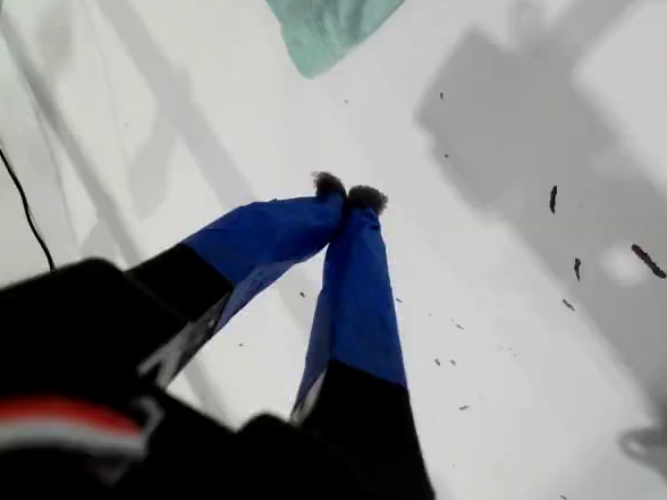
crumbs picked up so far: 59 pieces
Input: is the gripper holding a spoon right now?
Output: no, there's no spoon
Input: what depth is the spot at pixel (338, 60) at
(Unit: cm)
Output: About 27.3cm
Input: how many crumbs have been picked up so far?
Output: 59 pieces have been picked up so far.
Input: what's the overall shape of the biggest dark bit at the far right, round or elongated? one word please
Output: elongated
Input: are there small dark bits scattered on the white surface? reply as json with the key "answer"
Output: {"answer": "yes"}
